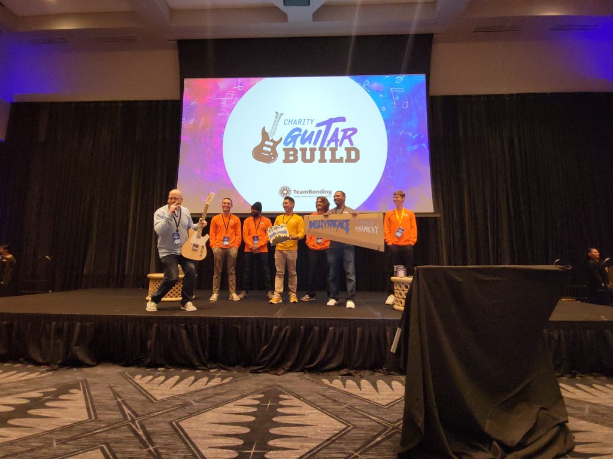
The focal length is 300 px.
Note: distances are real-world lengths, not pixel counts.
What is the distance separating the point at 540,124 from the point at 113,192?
8996 mm

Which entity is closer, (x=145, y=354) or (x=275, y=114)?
(x=145, y=354)

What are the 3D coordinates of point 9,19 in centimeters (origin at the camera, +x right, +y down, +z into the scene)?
(-568, -403, 583)

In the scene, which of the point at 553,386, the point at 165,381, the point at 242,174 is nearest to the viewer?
the point at 553,386

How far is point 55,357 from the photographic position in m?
2.93

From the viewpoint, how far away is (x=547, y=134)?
619 cm

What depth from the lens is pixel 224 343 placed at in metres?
2.91

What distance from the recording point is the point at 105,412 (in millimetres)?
1925

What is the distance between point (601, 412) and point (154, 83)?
813 centimetres

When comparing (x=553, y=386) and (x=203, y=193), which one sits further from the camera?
(x=203, y=193)

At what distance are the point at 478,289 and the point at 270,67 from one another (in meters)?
5.78

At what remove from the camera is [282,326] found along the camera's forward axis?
2.87m

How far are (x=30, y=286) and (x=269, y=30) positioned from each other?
23.2ft

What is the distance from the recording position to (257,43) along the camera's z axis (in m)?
5.94

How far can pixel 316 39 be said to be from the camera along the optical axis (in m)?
5.89

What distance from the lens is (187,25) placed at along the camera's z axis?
562 cm

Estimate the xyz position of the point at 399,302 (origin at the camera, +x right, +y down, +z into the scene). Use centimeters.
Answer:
(103, 80, 335)

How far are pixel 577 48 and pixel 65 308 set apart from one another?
960 cm

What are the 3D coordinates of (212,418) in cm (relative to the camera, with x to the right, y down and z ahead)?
(-57, 115, 185)

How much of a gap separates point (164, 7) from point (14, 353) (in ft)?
18.6

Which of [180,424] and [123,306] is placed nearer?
[180,424]

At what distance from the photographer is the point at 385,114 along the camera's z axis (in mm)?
5461

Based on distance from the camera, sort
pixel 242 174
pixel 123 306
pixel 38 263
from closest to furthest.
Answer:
pixel 123 306, pixel 242 174, pixel 38 263
